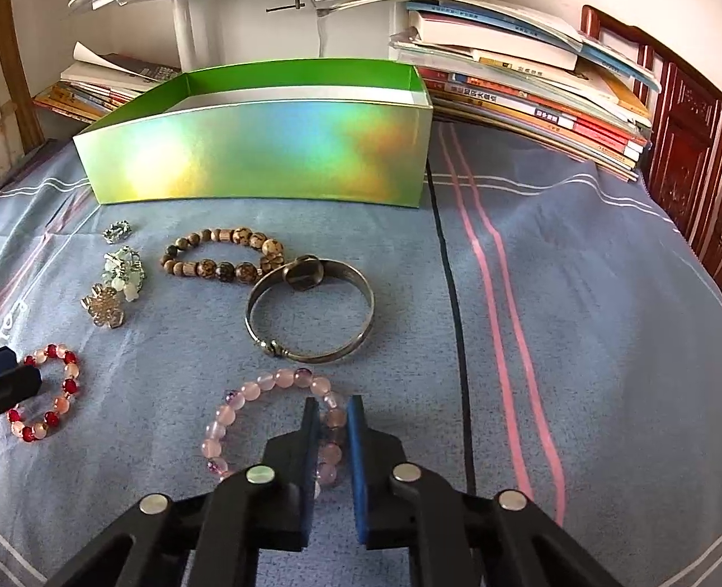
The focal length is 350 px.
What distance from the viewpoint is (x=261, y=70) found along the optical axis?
325mm

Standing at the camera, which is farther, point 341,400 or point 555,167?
point 555,167

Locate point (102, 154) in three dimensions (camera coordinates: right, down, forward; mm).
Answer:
(-199, -116, 199)

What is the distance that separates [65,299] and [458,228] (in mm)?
264

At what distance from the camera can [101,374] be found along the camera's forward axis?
13.1 centimetres

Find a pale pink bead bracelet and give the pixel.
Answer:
(237, 404)

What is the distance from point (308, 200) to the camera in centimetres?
23.2

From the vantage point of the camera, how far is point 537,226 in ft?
0.693

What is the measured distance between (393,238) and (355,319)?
6.7cm

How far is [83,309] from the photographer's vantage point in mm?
159

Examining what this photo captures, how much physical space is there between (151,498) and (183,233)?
187mm

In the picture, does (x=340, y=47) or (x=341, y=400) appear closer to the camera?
(x=341, y=400)

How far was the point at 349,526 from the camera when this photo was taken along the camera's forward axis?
97 mm

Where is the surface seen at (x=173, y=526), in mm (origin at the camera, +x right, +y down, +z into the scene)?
(-40, 50, 54)

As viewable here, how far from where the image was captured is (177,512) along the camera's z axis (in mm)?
59

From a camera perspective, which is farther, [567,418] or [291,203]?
[291,203]

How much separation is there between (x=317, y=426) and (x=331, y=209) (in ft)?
0.510

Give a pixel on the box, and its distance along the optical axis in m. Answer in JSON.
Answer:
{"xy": [254, 153], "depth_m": 0.205}

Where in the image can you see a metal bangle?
(310, 315)

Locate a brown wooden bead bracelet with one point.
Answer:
(220, 259)

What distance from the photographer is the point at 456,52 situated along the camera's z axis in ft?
0.955
